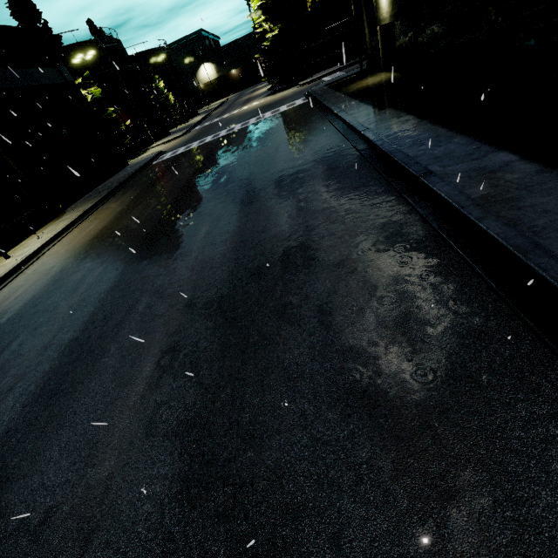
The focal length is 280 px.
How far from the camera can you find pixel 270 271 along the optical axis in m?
5.70

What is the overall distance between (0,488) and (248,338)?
3969 mm

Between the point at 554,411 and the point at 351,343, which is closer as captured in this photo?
the point at 554,411

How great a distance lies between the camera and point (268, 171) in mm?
11125

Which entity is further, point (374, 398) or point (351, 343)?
point (351, 343)

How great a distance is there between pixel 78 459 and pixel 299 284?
13.5 ft

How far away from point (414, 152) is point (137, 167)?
24.1 metres

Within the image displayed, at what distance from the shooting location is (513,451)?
7.84 ft

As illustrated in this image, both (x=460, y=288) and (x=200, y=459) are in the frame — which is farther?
(x=460, y=288)

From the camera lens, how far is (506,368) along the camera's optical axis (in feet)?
9.48

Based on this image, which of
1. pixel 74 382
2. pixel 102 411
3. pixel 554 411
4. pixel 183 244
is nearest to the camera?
pixel 554 411

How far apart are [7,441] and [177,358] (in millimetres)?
3024

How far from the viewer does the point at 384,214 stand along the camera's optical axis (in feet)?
19.3

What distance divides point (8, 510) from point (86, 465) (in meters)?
1.06

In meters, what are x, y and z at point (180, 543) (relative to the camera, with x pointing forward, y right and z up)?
(2.70, -0.96, -2.56)

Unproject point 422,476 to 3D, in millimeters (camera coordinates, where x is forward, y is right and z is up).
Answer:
(2467, 1268, -1746)

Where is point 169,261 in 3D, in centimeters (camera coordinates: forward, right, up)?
(777, -305, 50)

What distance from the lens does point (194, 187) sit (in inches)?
521

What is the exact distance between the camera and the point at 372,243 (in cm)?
526

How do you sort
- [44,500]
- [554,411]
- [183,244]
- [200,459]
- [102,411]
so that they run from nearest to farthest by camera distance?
1. [554,411]
2. [200,459]
3. [44,500]
4. [102,411]
5. [183,244]

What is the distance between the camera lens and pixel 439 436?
8.68 feet

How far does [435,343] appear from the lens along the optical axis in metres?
3.35

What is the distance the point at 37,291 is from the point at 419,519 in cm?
1195
